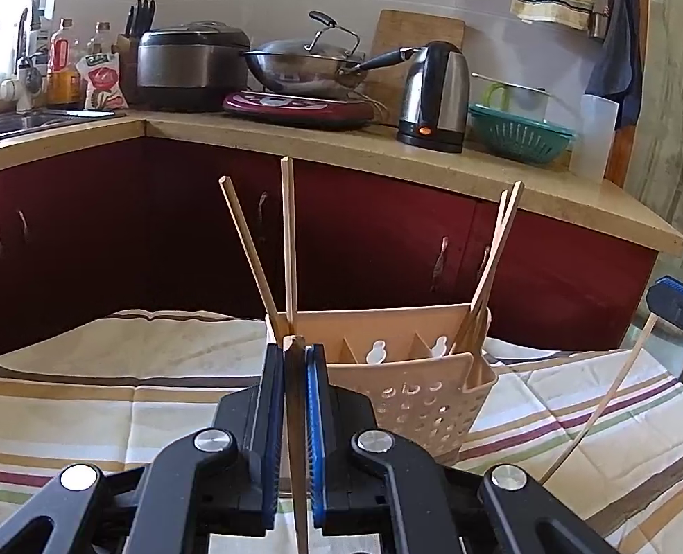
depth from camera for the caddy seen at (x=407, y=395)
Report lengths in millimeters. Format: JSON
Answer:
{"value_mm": 285}
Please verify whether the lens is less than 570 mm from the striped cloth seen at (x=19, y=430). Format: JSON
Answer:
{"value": true}
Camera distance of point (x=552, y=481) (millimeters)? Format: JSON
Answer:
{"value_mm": 352}
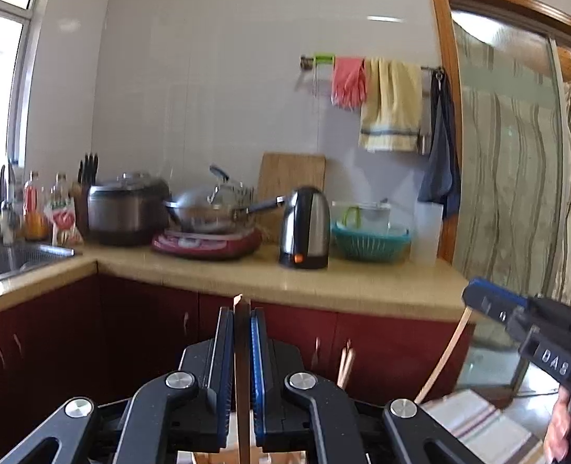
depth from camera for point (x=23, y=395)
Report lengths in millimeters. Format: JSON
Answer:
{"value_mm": 533}
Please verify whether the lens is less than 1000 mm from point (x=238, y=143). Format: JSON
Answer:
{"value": false}
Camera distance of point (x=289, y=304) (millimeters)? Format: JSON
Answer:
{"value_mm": 759}
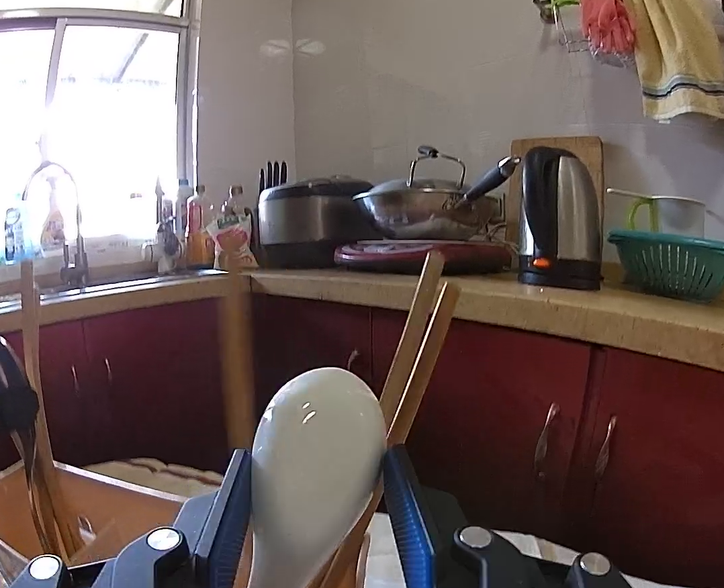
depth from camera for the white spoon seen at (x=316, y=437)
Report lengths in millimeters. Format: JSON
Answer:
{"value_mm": 109}
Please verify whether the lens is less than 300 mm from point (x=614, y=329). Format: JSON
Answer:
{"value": false}
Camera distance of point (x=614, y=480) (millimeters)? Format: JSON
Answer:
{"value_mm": 396}
